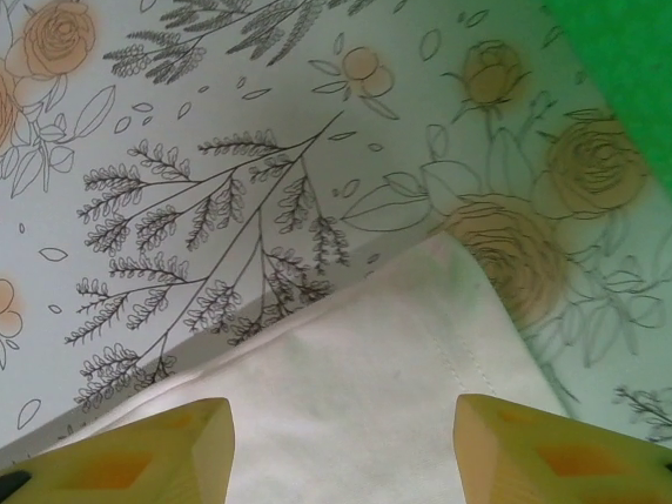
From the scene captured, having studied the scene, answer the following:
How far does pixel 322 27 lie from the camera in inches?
5.49

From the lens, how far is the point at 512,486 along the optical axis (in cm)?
6.6

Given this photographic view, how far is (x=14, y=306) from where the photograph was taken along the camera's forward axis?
0.149 m

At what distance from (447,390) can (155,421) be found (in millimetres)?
80

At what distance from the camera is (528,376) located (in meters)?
0.126

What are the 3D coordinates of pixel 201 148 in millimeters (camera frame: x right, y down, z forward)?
(-42, -32, 143)

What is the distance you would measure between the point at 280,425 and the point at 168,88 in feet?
0.362

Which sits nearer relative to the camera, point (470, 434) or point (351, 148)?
point (470, 434)

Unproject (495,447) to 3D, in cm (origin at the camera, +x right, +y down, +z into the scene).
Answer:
(2.5, 3.1, 7.2)

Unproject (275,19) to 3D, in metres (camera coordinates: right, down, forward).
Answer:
(-0.019, -0.073, 0.142)

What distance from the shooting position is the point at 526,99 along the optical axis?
0.130 meters

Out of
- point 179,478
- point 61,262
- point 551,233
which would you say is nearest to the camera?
point 179,478

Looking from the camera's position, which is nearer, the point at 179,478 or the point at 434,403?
the point at 179,478

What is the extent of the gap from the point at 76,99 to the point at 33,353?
0.084 m

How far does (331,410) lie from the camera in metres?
0.133

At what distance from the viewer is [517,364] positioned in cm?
12.7

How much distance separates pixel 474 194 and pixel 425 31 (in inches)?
2.02

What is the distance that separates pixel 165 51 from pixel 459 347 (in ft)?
0.426

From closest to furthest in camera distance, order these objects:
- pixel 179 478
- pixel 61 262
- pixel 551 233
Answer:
1. pixel 179 478
2. pixel 551 233
3. pixel 61 262

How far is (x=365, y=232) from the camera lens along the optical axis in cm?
13.4

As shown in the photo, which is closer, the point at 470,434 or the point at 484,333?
the point at 470,434

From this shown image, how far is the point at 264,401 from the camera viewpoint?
13.6 cm
